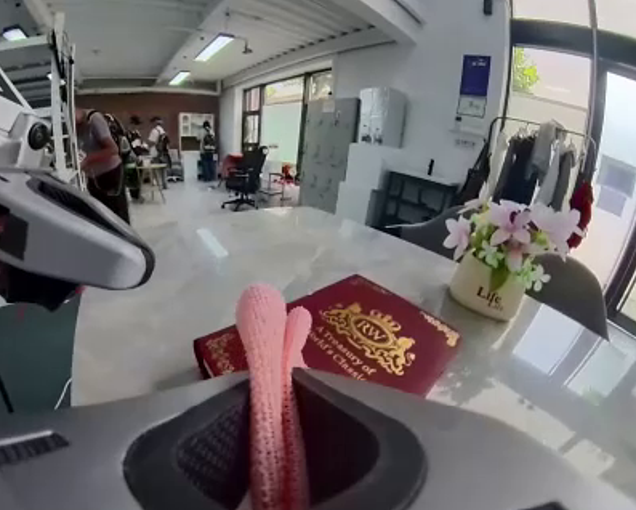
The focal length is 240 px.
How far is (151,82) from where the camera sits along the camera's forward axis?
4003mm

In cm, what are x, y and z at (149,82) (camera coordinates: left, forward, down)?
(372.1, 398.3, -398.3)

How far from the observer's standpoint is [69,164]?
48.02 inches

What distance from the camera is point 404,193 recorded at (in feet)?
9.38

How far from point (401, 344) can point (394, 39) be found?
354.8 centimetres

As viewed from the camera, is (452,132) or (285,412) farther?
(452,132)

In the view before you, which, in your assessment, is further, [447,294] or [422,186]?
[422,186]

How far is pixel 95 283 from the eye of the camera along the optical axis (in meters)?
0.09

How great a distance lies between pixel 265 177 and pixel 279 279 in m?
4.48

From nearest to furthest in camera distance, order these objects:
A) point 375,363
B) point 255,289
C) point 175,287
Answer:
point 255,289, point 375,363, point 175,287

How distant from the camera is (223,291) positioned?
324 mm

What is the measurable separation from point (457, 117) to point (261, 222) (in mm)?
2809

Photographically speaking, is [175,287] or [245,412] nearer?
[245,412]

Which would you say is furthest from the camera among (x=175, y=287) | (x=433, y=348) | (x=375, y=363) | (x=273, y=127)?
(x=273, y=127)

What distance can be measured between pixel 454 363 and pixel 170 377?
0.31 meters

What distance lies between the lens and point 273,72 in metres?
4.14

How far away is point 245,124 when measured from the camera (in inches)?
190.92

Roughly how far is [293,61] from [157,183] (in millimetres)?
3566

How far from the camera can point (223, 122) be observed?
4.78 m

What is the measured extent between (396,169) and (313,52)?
2.55 m

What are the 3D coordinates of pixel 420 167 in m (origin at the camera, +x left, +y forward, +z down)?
(-1.257, 2.774, -1.042)

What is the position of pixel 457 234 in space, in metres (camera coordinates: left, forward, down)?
(-0.218, 0.358, -0.030)

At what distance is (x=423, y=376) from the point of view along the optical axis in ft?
0.61
